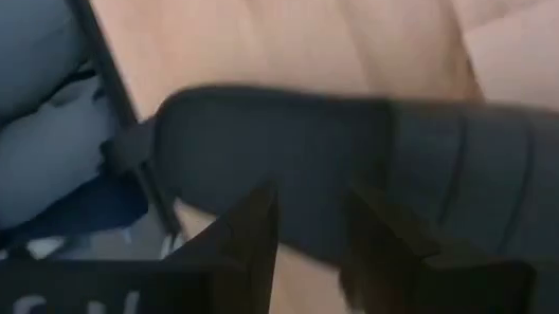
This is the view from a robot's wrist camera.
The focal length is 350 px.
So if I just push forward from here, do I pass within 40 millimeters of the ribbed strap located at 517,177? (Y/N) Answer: N
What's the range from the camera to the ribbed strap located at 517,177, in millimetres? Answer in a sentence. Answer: It's 129 millimeters away.
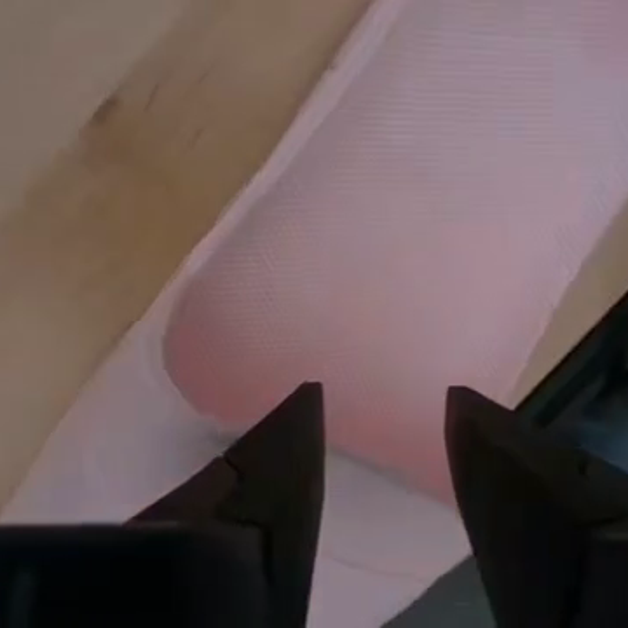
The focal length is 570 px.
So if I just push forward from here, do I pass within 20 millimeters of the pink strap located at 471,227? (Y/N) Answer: N
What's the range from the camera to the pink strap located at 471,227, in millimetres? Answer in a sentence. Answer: It's 161 millimeters away.
